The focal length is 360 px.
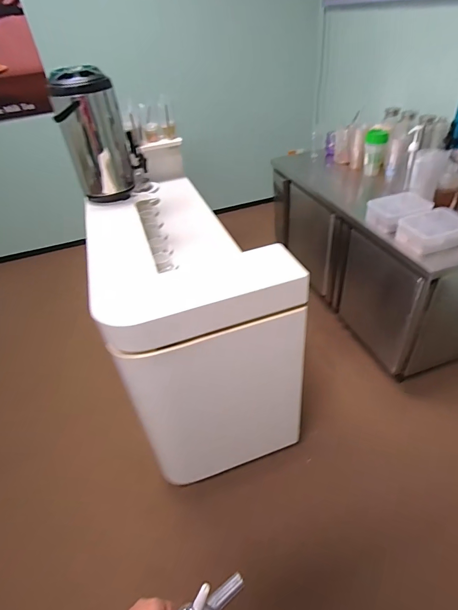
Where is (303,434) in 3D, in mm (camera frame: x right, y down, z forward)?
(341, 594, 1643)

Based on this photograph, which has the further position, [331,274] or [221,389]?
[331,274]

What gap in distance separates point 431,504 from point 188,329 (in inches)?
38.28

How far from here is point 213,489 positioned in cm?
147.4

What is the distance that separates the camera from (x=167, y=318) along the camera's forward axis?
0.991 metres

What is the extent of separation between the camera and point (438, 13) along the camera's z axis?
1.746 m

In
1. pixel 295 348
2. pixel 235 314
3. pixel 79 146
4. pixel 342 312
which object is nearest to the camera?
pixel 235 314

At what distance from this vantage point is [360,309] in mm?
1907

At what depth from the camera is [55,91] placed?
1.227 metres

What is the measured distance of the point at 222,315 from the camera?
1.037 metres

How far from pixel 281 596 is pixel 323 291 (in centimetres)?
147.5

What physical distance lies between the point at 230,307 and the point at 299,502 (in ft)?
3.441

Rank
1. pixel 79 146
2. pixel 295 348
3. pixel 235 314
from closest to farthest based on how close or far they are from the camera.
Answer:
1. pixel 235 314
2. pixel 295 348
3. pixel 79 146

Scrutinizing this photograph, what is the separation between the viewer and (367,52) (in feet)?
7.164

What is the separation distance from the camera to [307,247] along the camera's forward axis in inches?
88.37

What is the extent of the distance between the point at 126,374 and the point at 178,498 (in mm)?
673

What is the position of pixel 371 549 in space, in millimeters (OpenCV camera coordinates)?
(467, 802, 1173)

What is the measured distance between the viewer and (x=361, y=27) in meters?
2.172

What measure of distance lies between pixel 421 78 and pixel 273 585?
8.057ft

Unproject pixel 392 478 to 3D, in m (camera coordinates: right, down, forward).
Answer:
(0.561, 0.596, 1.230)

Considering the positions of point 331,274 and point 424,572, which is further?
point 331,274

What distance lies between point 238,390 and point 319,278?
113.5 centimetres

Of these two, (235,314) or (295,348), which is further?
(295,348)
